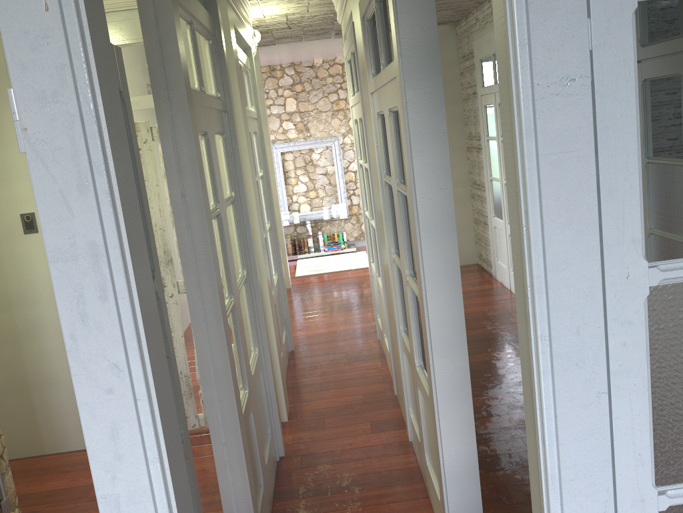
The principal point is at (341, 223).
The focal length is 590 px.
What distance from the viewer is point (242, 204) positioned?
3.36 m

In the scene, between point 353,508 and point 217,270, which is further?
point 353,508

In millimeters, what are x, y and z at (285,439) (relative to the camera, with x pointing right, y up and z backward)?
(-358, -1389, -3797)

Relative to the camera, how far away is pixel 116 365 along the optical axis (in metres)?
0.99

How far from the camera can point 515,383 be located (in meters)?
4.18

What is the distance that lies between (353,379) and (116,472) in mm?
3669

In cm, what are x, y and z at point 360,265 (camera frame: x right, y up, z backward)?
(26, -59, -822)

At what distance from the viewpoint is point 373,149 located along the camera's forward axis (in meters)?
3.58

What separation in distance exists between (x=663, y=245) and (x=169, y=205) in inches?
128

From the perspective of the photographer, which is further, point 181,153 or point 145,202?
point 181,153

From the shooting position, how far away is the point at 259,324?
344 cm

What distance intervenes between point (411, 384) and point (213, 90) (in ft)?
6.35

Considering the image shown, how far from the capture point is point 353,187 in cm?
943

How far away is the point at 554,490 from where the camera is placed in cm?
108

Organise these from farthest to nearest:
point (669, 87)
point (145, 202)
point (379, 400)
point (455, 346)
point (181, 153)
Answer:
1. point (379, 400)
2. point (455, 346)
3. point (181, 153)
4. point (145, 202)
5. point (669, 87)

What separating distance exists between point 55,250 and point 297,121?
8.44 m

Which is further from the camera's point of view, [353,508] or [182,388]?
[182,388]

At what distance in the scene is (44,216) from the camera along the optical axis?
949mm

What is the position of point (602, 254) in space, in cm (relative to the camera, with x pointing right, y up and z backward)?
(45, -5, -102)

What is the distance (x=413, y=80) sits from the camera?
212 centimetres

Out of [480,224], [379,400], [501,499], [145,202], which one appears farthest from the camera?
[480,224]

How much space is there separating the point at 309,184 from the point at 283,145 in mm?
724

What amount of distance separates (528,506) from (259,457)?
134cm
